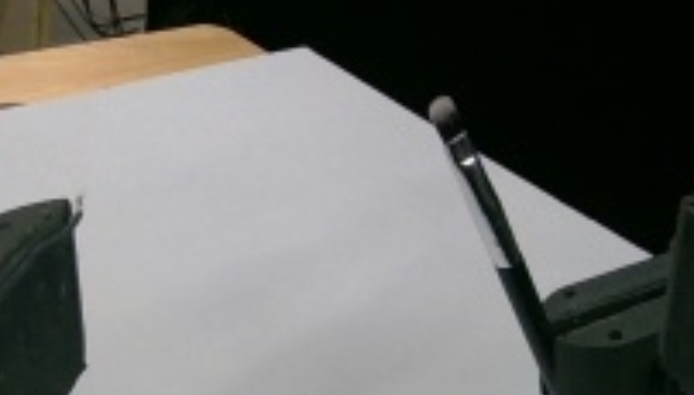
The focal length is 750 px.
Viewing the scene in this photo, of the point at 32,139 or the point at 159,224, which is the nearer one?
the point at 159,224

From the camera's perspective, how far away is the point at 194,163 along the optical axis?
43.8cm

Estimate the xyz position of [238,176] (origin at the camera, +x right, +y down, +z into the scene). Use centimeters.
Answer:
(-6.5, -1.2, 44.0)

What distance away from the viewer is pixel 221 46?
63.7cm

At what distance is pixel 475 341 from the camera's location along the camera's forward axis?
0.38 meters

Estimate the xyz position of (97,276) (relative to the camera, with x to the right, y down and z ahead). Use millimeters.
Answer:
(-116, 36, 338)

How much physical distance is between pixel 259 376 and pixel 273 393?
11mm

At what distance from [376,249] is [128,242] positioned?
135mm

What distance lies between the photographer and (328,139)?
1.665ft

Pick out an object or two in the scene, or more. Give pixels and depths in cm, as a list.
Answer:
- brush (520,290): 15.0 cm

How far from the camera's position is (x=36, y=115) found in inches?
17.11

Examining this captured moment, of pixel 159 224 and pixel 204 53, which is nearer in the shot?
pixel 159 224

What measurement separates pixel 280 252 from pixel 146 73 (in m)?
0.23

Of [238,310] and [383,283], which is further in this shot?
[383,283]

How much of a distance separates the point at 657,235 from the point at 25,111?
0.94m

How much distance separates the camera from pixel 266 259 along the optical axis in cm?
38.2

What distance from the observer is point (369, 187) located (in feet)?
1.54

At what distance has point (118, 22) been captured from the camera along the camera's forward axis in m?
1.87
